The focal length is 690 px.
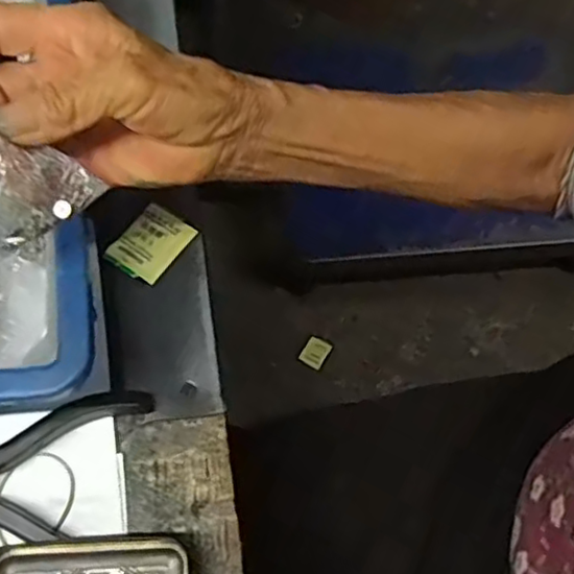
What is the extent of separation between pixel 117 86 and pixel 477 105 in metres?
0.177

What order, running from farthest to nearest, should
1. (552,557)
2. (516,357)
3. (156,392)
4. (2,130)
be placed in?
(516,357)
(156,392)
(552,557)
(2,130)

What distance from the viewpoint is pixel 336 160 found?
335mm

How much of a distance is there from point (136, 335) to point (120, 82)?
150 millimetres

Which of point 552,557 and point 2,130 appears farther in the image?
point 552,557

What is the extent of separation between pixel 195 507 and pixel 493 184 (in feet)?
0.731

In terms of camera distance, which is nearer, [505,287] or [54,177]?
[54,177]

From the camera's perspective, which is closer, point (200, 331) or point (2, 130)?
point (2, 130)

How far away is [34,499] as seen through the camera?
1.108 feet

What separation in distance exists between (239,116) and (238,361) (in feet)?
2.664

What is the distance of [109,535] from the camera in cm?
33.2

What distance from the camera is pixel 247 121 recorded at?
30.2 cm

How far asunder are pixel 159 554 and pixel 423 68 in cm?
119.4

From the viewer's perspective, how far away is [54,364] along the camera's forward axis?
0.292 meters

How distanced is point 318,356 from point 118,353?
75.9 centimetres

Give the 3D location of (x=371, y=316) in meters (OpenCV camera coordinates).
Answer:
(0.137, 0.050, 1.150)

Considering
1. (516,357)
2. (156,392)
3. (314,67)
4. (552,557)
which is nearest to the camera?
(552,557)

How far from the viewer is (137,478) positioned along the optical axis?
346 mm

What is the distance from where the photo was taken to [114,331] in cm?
37.2

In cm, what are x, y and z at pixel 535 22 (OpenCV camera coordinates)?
(51.3, -54.6, 151.7)

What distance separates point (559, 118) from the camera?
1.151 ft

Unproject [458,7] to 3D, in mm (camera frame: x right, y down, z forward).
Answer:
(349, -570, 1489)

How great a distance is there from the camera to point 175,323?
376 millimetres
